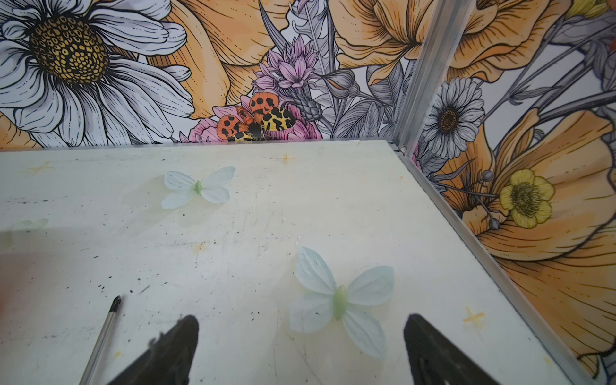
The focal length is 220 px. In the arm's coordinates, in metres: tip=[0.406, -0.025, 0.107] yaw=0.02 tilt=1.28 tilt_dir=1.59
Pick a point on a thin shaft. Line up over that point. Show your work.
Thin shaft: at (103, 333)
Spot straight below the gripper: (297, 376)
Gap right in the image ~ -0.162 m
Gap up in the image ~ 0.026 m
Image right, in the arm's axes = (cos(yaw), sin(yaw)) = (cos(0.02), sin(0.02)) = (1.000, 0.020)
Image up, in the arm's axes = (-sin(yaw), cos(yaw)) = (-0.020, 1.000)
Move = gap right * image right + gap up * image up = -0.162 * (1.000, 0.020) + 0.026 * (-0.020, 1.000) = (-0.163, 0.023) m
Goal = tip + move = (0.406, -0.025) + (-0.163, 0.023) = (0.243, -0.002) m
Length of the move = sqrt((-0.163)**2 + 0.023**2) = 0.165 m
Lined up before the move (within 0.02 m)? 0.165 >= 0.02, so no
